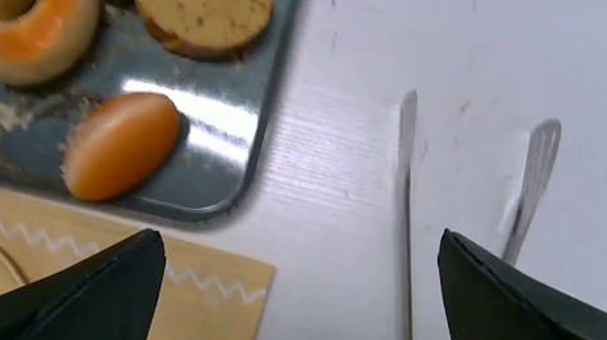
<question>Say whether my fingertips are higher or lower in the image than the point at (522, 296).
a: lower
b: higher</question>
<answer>b</answer>
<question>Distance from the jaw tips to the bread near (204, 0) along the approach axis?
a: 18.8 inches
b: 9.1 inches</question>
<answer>b</answer>
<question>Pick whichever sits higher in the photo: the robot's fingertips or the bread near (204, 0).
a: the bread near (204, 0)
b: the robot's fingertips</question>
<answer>a</answer>
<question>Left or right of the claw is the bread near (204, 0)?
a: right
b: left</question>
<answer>b</answer>
